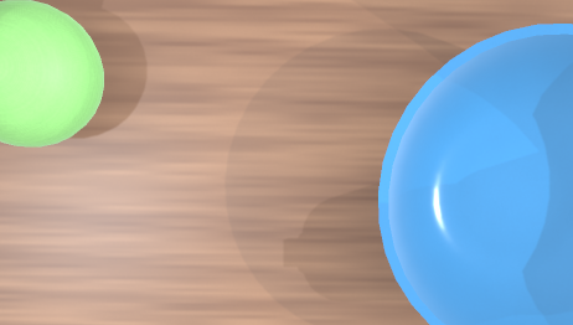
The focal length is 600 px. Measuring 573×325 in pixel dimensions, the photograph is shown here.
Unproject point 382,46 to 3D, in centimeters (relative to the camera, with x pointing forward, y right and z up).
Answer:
(20.2, 3.2, 3.8)

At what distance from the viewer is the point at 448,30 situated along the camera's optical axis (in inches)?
7.95

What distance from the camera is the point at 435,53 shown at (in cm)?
20.2

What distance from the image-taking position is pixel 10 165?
206 millimetres

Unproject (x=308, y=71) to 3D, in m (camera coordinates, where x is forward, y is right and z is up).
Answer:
(0.203, 0.007, 0.030)

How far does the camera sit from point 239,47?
8.01 inches

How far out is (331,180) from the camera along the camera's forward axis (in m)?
0.204

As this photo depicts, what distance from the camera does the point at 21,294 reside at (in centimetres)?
20.8

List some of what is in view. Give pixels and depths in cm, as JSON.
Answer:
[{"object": "ball", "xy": [24, 73], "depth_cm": 16.4}, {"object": "bowl", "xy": [551, 196], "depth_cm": 19.9}]

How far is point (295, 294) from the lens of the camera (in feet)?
0.676

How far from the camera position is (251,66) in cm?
20.4
